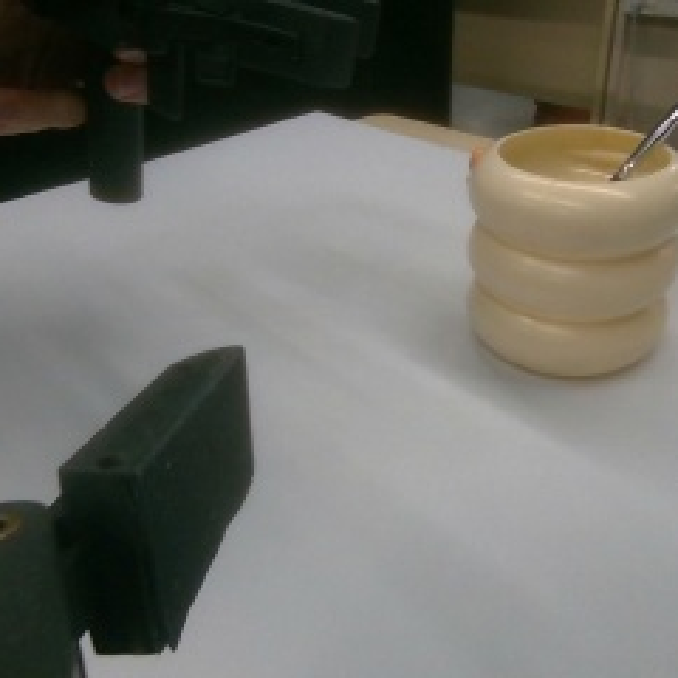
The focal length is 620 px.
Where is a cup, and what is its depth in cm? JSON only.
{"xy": [574, 247], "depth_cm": 25.6}
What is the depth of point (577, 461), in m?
0.258
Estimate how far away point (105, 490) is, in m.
0.063
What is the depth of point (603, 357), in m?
0.288
